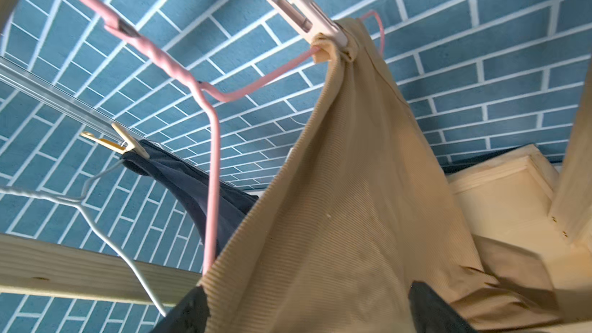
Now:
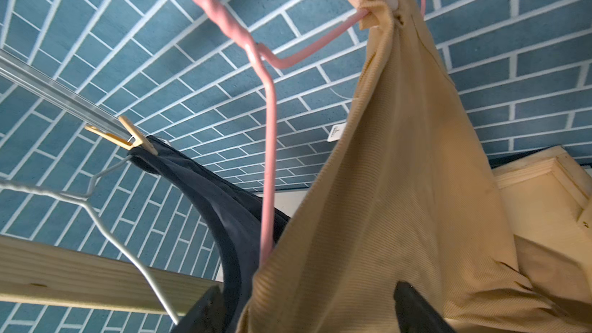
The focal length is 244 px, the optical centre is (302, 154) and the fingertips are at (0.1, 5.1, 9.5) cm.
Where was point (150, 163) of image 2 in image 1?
[141, 166]
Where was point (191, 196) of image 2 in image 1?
[180, 196]
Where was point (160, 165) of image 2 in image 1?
[151, 168]
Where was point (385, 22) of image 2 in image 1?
[333, 58]
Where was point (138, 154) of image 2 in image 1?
[130, 159]
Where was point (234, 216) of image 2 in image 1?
[222, 215]
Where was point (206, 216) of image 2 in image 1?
[193, 217]
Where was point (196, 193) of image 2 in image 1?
[185, 194]
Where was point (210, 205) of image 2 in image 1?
[198, 205]
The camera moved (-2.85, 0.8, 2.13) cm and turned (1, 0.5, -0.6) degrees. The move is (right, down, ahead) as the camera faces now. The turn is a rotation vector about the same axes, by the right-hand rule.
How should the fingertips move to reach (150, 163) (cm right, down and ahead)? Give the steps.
In image 1: (141, 166)
Lens distortion: small
With the camera's turn undone = (141, 166) rotated by (-1, -0.5, 0.6) degrees = (138, 169)
Shift in x = 138 − 150 = -12 px
Pixels from centre = 138 − 302 = -164 px
Depth = (focal length × move right − pixels from centre × move ahead) ÷ shift = (244 × (-2.85) − (-164) × 2.13) ÷ (-12) = (-695.4 − (-349.32)) ÷ (-12) = -346.08 ÷ (-12) = 28.8 cm
Right of the camera ≈ -18.0 cm
Down from the camera ≈ 0.9 cm
Offset = (right, down, depth) − fingertips = (-18.0, 0.9, 28.8) − (0.1, 5.1, 9.5) = (-18.1, -4.2, 19.3) cm
Would closing now pinch that exact spot? no
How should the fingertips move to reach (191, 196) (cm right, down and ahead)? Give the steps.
In image 1: (180, 196)
Lens distortion: small
With the camera's turn undone = (180, 196) rotated by (-1, -0.5, 0.6) degrees = (176, 199)
Shift in x = 176 − 191 = -15 px
Pixels from centre = 176 − 302 = -126 px
Depth = (focal length × move right − pixels from centre × move ahead) ÷ shift = (244 × (-2.85) − (-126) × 2.13) ÷ (-15) = (-695.4 − (-268.38)) ÷ (-15) = -427.02 ÷ (-15) = 28.5 cm
Right of the camera ≈ -13.0 cm
Down from the camera ≈ 4.5 cm
Offset = (right, down, depth) − fingertips = (-13.0, 4.5, 28.5) − (0.1, 5.1, 9.5) = (-13.1, -0.6, 19.0) cm
Would closing now pinch that exact spot? no
